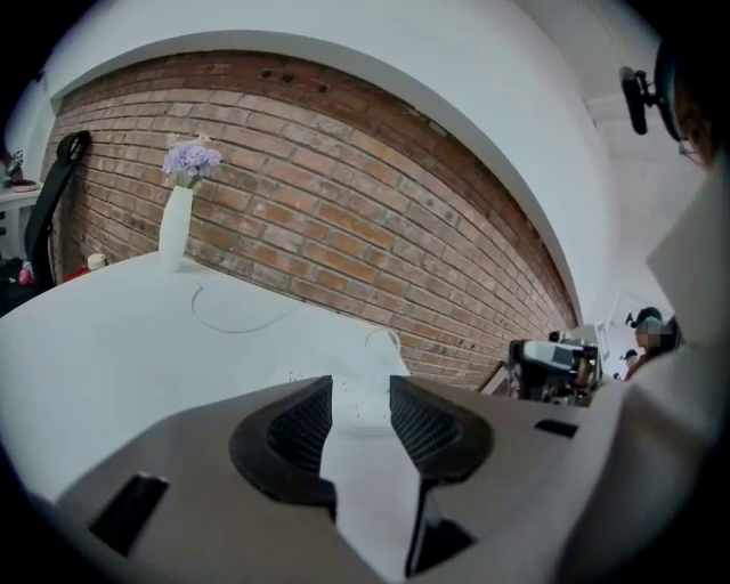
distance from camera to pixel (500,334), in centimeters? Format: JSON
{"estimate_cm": 83.0}
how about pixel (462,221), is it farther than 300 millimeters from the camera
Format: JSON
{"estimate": true}
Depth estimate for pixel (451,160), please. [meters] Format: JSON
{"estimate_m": 0.464}
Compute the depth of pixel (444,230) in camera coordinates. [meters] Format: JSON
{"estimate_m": 0.549}
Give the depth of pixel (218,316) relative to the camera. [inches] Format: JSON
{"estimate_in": 11.5}
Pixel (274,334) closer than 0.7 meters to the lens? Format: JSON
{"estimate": true}
